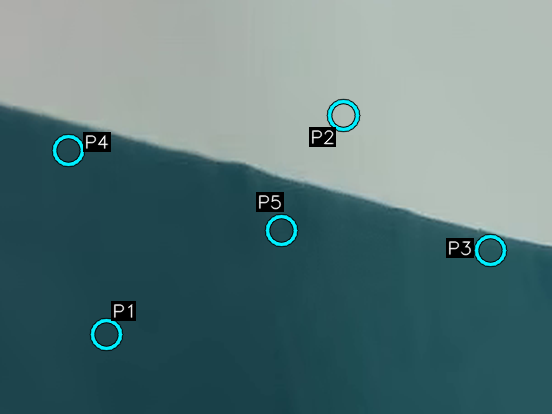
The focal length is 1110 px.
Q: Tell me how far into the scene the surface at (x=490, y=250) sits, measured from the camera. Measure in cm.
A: 49.2 cm
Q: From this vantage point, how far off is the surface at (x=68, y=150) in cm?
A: 39.5 cm
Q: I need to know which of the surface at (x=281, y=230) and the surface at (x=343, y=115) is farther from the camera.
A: the surface at (x=343, y=115)
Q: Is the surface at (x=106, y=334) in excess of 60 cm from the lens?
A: no
